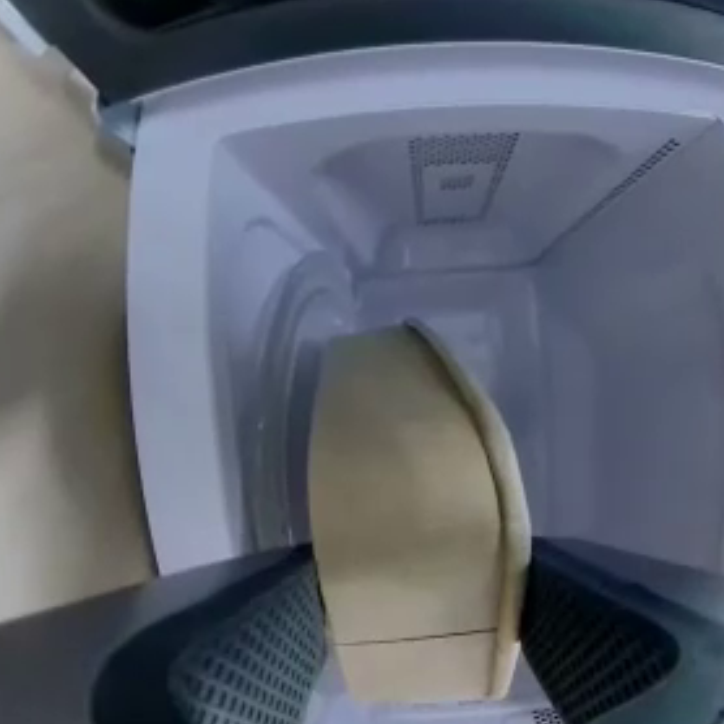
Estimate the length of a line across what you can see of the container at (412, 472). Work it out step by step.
Actual size ≈ 5.0 cm
Edges: (311, 514), (527, 514)
Size in the image = 527 - 311 = 216 px
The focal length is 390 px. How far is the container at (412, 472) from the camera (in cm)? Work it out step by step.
Depth = focal length · actual size / size in the image = 390 · 5.0 / 216 = 9.0 cm
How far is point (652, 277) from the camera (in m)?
0.17
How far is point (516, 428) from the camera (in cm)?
36.9
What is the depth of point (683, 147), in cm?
12.5
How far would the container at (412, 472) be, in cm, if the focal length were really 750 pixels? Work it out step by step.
Depth = focal length · actual size / size in the image = 750 · 5.0 / 216 = 17.4 cm
